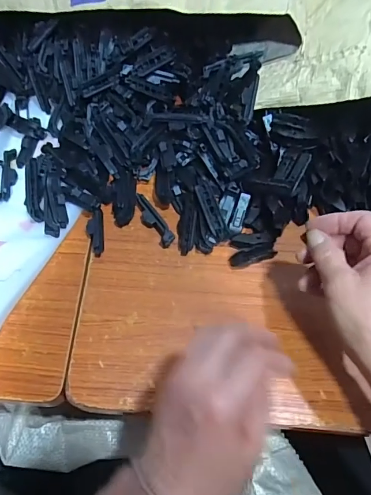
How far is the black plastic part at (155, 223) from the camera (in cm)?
45.0
